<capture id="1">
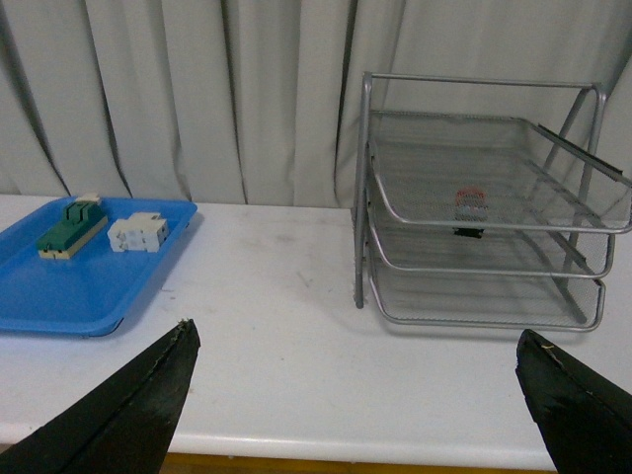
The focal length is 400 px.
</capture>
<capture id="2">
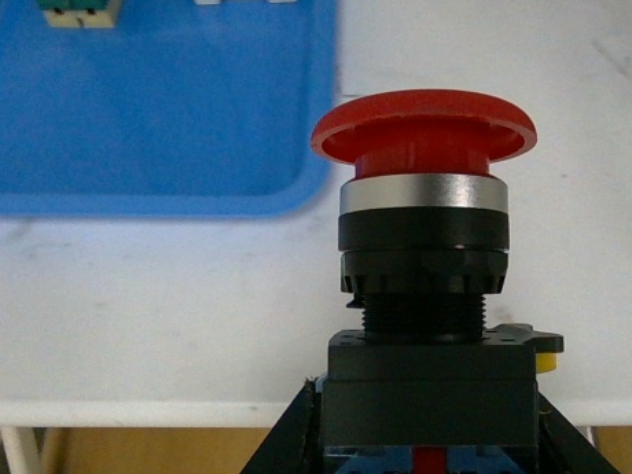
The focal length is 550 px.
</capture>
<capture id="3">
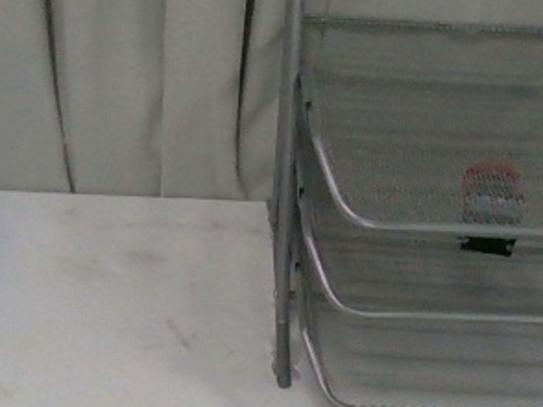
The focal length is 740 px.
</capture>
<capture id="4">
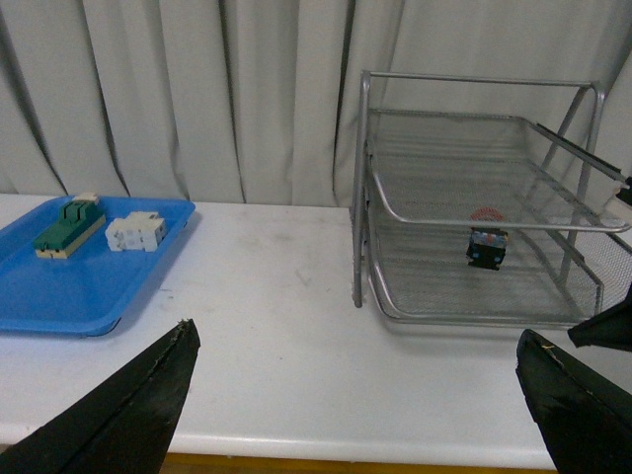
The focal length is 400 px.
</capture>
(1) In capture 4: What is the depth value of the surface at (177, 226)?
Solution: 0.618 metres
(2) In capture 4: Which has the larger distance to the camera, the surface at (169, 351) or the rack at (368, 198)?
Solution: The rack at (368, 198)
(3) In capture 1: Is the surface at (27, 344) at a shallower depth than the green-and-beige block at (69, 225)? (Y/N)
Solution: Y
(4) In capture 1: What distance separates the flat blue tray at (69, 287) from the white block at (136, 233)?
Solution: 0.114 metres
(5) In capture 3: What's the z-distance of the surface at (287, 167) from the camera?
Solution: 0.492 metres
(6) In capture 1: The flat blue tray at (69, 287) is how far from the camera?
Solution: 0.523 metres
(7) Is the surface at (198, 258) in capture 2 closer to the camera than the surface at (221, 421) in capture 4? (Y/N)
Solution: Y
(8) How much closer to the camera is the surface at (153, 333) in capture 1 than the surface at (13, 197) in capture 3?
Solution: 0.262 metres
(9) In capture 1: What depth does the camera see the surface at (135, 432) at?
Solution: 0.073 metres
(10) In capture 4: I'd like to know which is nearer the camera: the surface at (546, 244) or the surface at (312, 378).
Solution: The surface at (312, 378)
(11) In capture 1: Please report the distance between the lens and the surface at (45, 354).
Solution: 0.424 metres
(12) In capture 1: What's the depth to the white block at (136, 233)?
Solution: 0.583 metres
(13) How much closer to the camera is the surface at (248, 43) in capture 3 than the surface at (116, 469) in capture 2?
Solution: 0.296 metres
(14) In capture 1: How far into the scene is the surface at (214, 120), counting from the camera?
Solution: 0.643 metres
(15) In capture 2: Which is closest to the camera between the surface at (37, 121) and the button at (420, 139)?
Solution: The button at (420, 139)
